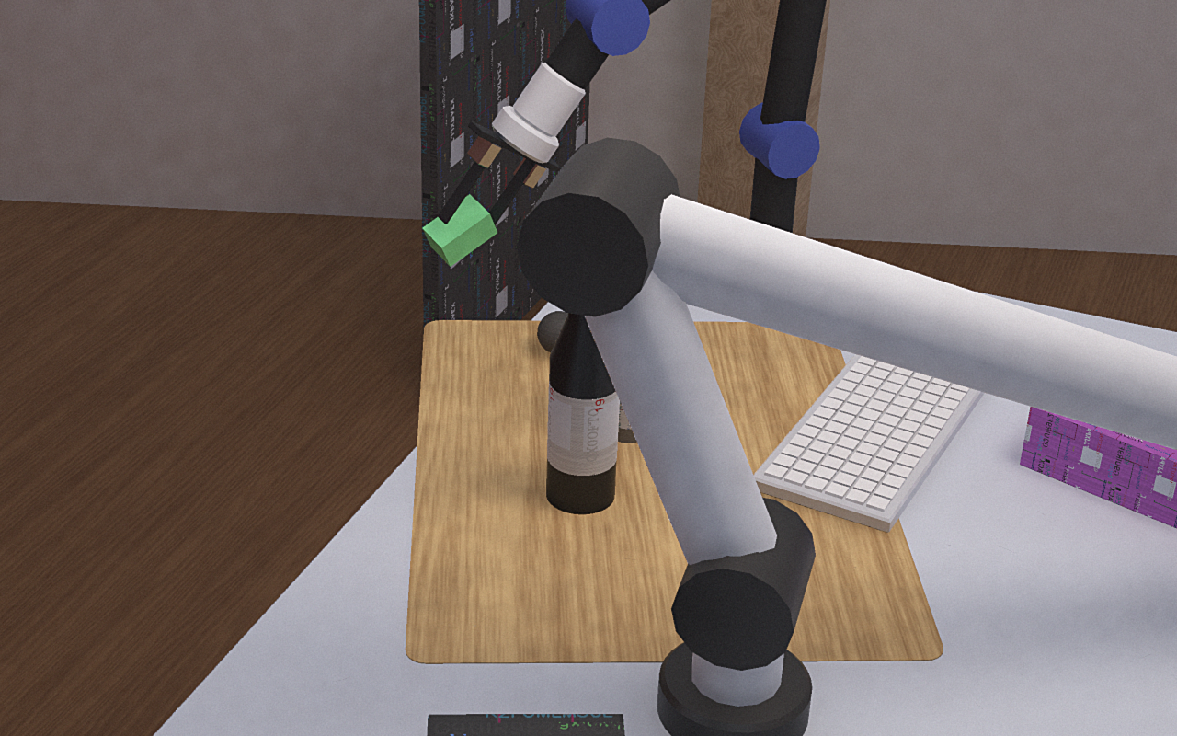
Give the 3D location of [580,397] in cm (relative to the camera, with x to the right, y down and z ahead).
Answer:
(-0.6, 2.5, 148.2)

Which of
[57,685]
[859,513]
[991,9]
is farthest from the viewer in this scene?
[991,9]

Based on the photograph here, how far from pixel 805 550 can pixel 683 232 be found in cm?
26.3

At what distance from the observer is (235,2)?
3.960 m

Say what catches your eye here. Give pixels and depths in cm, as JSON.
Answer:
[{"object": "keyboard", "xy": [867, 442], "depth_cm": 162.6}]

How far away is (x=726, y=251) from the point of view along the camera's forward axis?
1.158 meters

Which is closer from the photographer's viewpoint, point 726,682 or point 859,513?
point 726,682

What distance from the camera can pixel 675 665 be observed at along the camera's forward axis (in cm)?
131.8

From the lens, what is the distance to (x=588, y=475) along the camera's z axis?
152.0cm

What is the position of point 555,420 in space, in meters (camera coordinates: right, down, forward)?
(-0.027, 0.044, 1.505)

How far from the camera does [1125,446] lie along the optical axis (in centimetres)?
155.5

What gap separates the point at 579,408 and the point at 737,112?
2351mm

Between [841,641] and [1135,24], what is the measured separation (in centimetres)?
286.0

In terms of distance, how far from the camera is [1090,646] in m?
1.410

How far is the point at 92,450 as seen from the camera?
3314mm

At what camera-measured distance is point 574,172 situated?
1140 millimetres

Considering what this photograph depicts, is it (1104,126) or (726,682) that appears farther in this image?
(1104,126)

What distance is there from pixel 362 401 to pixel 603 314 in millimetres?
2400
